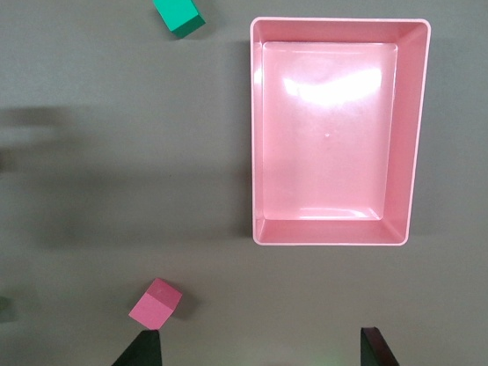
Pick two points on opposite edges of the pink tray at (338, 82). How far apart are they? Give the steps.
Actual size ≈ 32.4 cm
Edge pixels: (338, 243), (340, 18)
Size in pixels = √((340 - 338)² + (243 - 18)²) = 225 px
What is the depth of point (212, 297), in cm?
66.7
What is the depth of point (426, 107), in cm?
57.1
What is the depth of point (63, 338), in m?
0.692
